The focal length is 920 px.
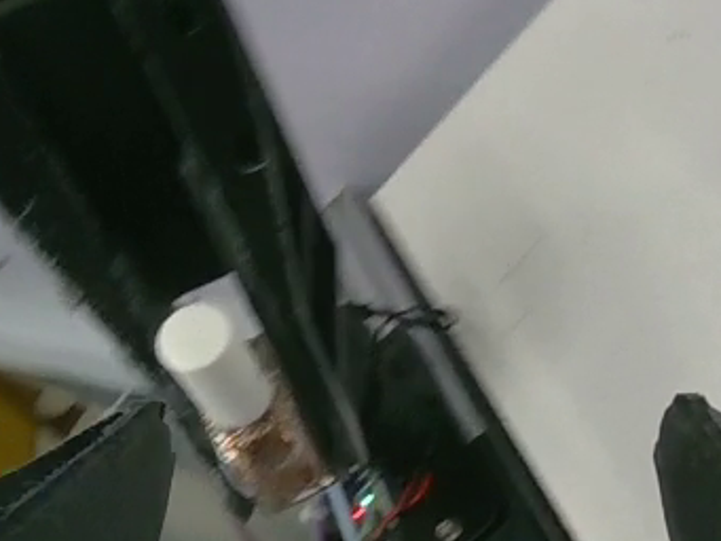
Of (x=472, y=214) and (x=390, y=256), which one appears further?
(x=390, y=256)

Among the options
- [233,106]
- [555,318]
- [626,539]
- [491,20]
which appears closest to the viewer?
[233,106]

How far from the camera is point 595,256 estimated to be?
0.574 meters

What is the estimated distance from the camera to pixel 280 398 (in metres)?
0.212

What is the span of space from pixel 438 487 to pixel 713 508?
0.470m

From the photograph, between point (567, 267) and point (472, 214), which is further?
point (472, 214)

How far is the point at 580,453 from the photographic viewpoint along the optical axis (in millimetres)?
508

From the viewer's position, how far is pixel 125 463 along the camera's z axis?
0.412ft

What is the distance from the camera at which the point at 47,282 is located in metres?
0.530

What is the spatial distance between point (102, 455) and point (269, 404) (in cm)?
9.1

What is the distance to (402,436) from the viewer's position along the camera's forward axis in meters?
0.619

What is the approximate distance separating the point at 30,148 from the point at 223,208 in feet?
0.142

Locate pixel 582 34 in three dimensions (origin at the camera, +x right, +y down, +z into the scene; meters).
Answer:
(0.172, -0.181, 0.698)

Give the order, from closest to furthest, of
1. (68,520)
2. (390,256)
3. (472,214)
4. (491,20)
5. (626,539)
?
(68,520), (626,539), (472,214), (390,256), (491,20)

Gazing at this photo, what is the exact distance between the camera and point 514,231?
0.645 m

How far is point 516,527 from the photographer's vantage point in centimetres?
51.6

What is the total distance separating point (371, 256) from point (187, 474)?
26.3cm

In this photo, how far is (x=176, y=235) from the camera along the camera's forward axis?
251 mm

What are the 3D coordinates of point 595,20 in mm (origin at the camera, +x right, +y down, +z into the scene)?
(181, -192, 696)

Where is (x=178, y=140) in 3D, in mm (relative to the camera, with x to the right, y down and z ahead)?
(-45, -33, 235)

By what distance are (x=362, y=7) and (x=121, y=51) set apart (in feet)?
1.906

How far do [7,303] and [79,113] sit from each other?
0.325 meters

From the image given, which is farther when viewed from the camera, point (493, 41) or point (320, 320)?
point (493, 41)
